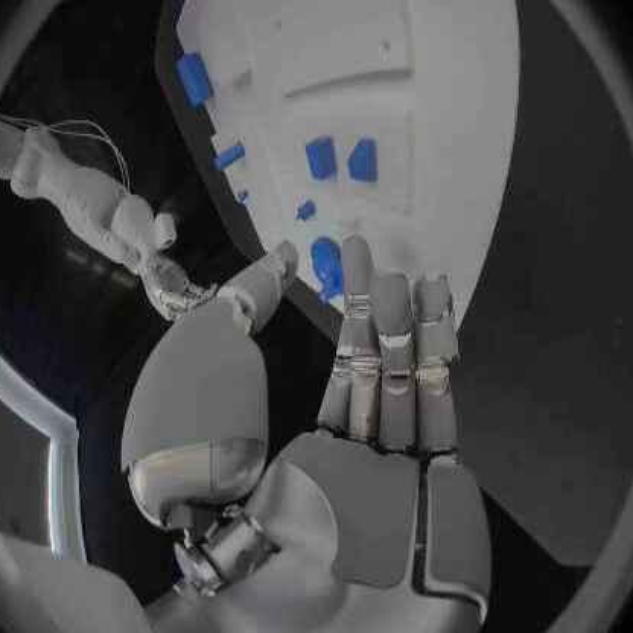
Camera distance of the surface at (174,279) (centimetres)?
35.9cm
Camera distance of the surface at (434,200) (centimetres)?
10.4cm
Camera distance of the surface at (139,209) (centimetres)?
27.2cm
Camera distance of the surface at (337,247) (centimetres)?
20.8cm
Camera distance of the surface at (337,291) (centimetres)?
25.0cm
